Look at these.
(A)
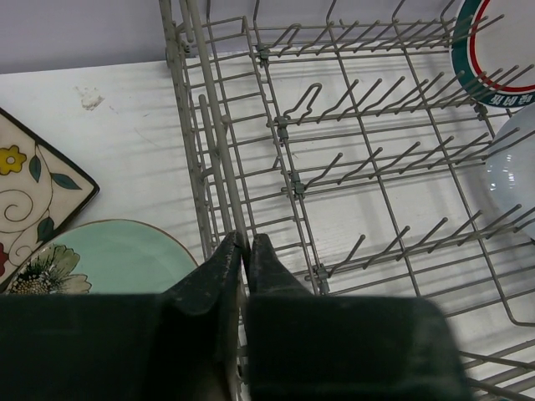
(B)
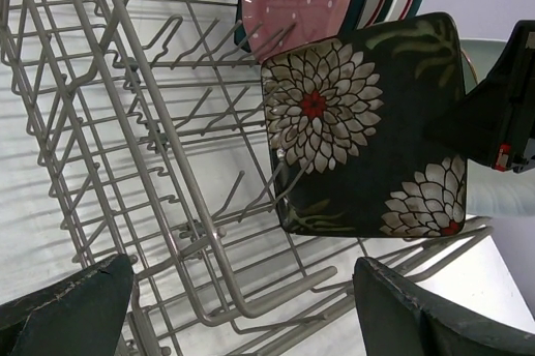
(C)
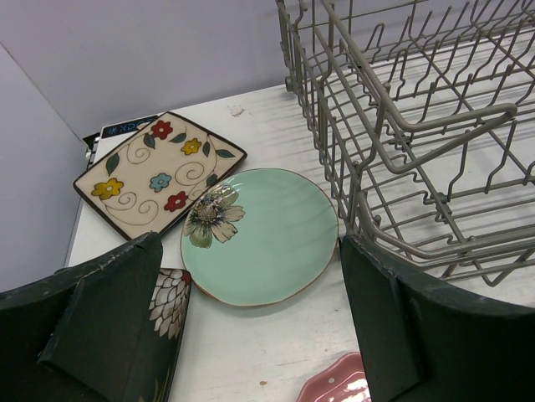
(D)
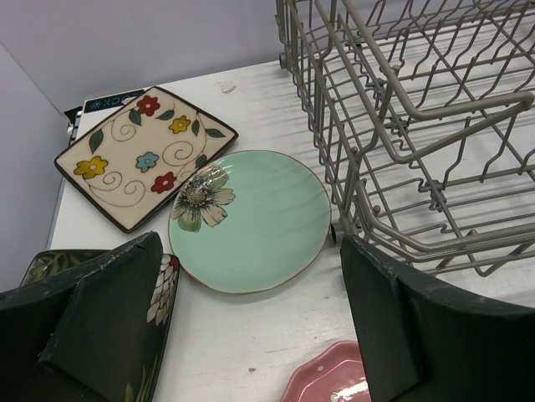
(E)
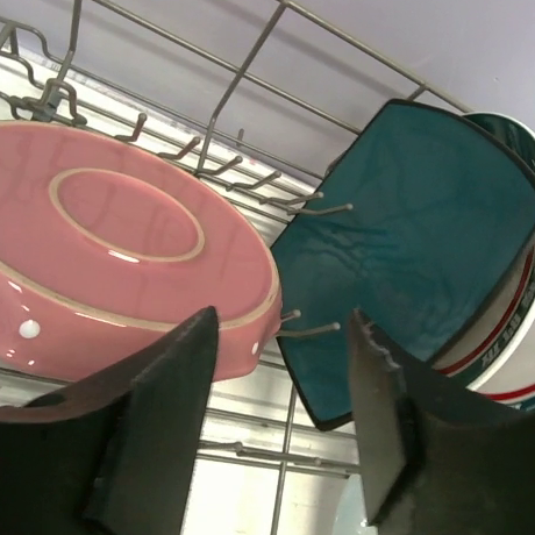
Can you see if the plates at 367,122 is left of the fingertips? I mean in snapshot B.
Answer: No.
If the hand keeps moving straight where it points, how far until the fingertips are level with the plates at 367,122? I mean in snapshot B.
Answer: 23.7 cm.
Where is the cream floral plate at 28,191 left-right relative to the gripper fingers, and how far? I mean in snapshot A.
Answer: 25.0 cm to the left.
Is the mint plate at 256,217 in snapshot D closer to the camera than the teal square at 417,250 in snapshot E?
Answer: No.
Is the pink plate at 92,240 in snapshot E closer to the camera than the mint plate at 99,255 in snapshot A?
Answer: Yes.
